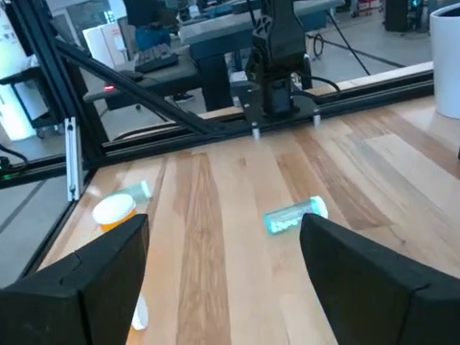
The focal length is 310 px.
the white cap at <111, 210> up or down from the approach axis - down
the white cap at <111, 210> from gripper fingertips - 244mm
